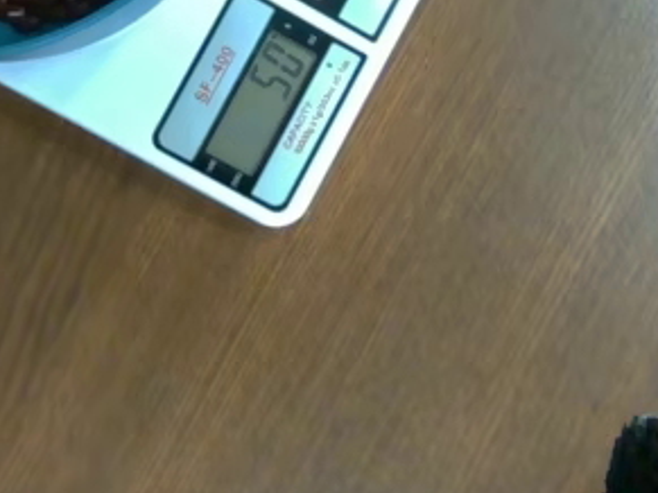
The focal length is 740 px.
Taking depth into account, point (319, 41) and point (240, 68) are 3 centimeters apart.
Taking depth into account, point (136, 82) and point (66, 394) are 12 centimeters apart.
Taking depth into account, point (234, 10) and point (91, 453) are 18 centimeters apart.
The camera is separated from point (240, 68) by 27 centimeters.
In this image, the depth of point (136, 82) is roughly 26 centimeters.
